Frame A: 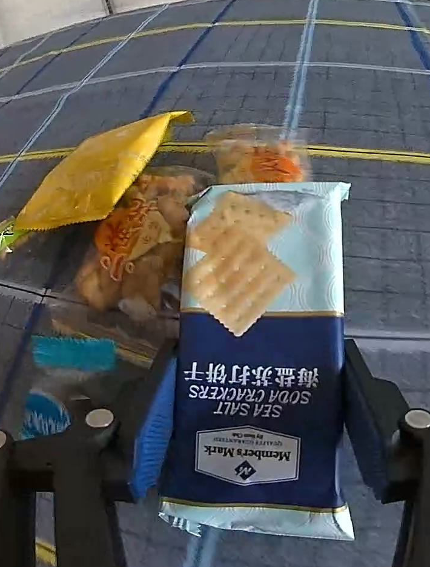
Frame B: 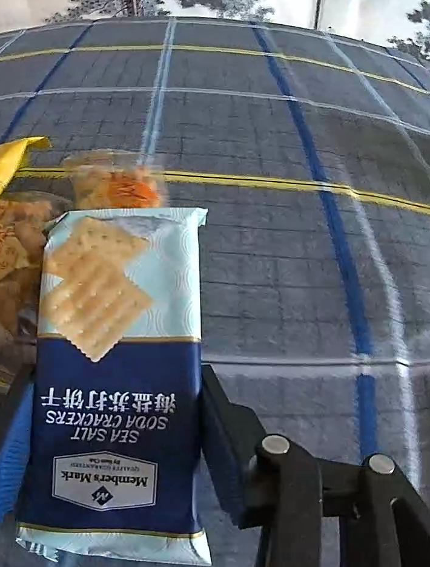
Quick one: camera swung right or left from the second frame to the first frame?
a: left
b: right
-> a
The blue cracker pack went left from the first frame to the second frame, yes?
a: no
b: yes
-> b
